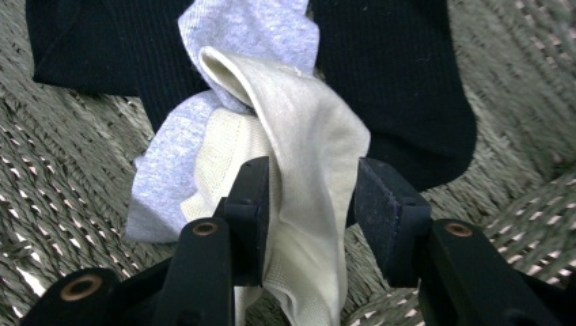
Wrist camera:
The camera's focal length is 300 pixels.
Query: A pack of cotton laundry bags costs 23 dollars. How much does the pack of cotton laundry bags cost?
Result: 23 dollars.
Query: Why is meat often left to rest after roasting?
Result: Resting helps the meat keep its juices when it is cut.
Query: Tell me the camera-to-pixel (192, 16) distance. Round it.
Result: 12cm.
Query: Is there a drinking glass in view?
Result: No, there isn't.
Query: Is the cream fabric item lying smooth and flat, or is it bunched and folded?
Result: The cream fabric item is bunched and folded over.
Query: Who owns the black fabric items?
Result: Can't tell from the photo.
